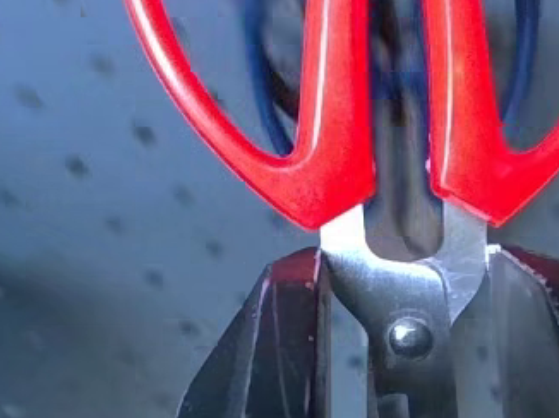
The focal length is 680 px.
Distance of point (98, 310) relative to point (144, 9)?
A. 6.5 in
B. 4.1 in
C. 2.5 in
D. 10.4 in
A
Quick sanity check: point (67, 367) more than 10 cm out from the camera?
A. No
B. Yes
B
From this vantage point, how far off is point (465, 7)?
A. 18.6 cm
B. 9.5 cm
B
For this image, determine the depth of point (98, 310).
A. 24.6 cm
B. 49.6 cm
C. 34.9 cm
A
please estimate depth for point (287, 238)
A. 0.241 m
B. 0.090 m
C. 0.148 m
A
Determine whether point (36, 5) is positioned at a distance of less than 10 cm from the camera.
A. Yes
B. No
B
